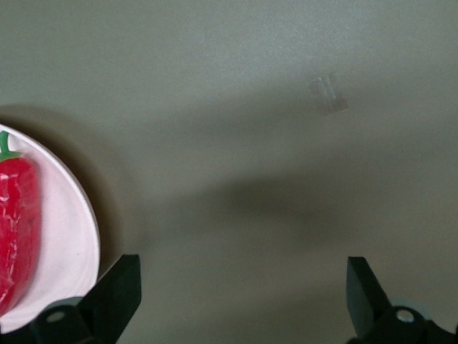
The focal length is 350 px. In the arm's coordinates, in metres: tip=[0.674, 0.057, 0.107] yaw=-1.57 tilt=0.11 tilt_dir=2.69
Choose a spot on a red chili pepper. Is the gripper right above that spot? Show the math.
Red chili pepper: at (10, 187)
Going straight down, the gripper lands at: (261, 180)
Offset right in the picture ≈ -0.181 m
Offset up in the picture ≈ 0.007 m
Picture right, in the arm's axes = (cos(yaw), sin(yaw)) = (cos(-1.57), sin(-1.57)) = (0.001, -1.000)
Picture up, in the arm's axes = (-sin(yaw), cos(yaw)) = (1.000, 0.001)
Move = offset right × picture right + offset up × picture up = -0.181 × (0.001, -1.000) + 0.007 × (1.000, 0.001) = (0.007, 0.181) m
Target = tip + move = (0.674, 0.057) + (0.007, 0.181) = (0.681, 0.238) m
Length of the move = √(0.007² + 0.181²) = 0.181 m
Lined up (within 0.02 m)? 0.181 ≥ 0.02, so no
